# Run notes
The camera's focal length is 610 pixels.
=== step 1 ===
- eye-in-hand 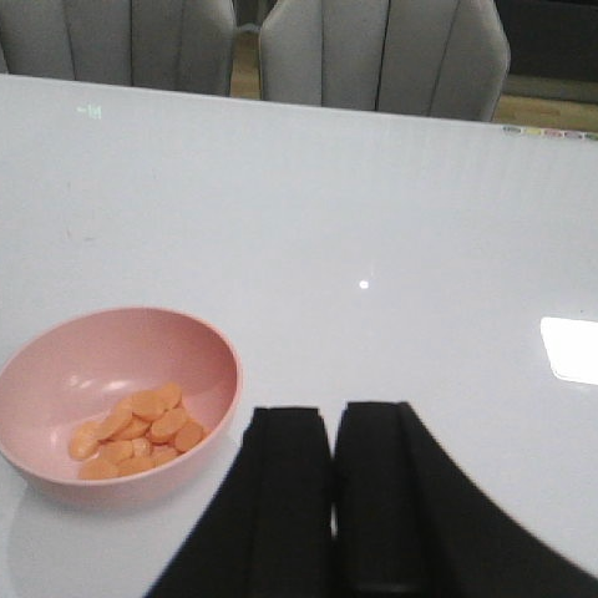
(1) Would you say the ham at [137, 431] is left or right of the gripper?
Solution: left
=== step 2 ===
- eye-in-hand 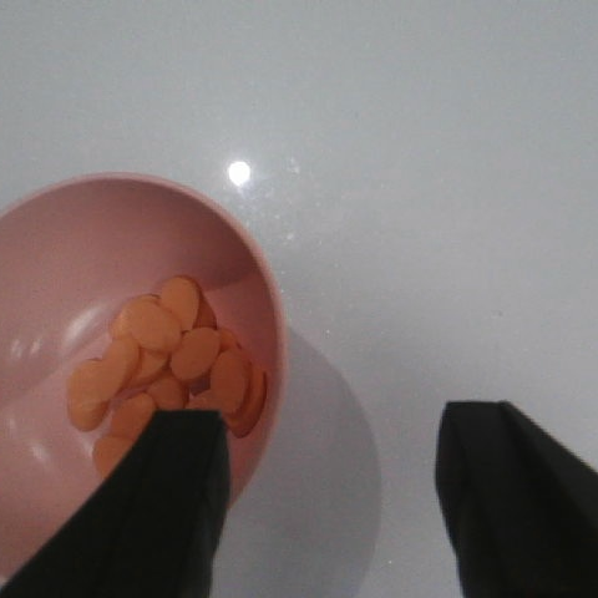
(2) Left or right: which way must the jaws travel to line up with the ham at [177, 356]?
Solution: left
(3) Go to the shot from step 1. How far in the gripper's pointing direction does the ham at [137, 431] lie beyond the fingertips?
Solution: roughly 21.3 cm
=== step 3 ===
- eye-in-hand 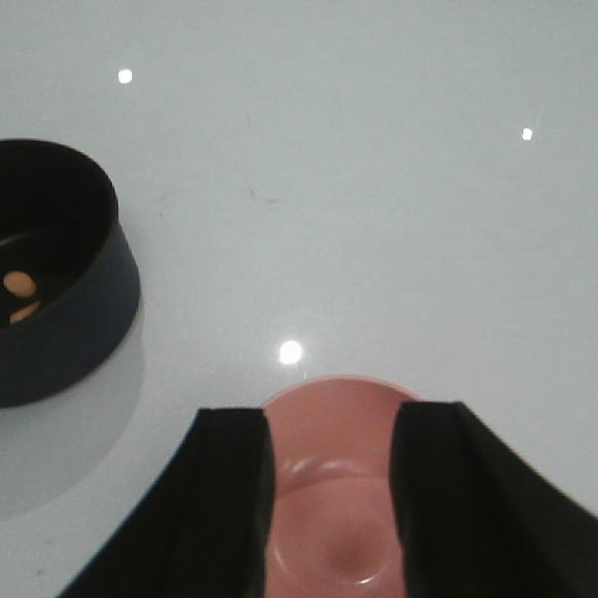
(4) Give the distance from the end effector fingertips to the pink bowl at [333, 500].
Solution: roughly 24.4 cm
